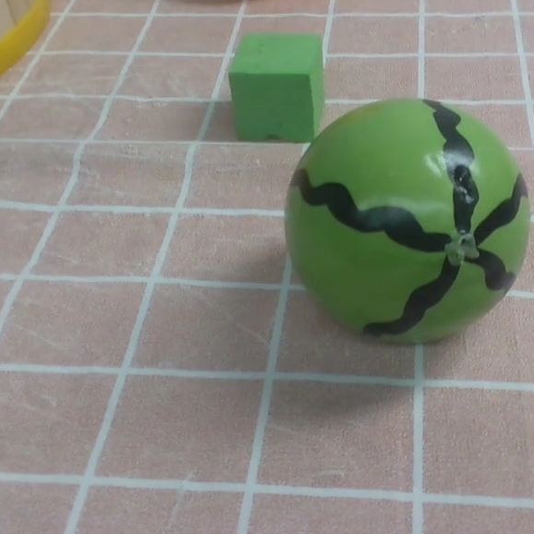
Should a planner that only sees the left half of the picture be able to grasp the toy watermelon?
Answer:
no
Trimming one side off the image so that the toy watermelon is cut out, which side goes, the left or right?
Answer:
right
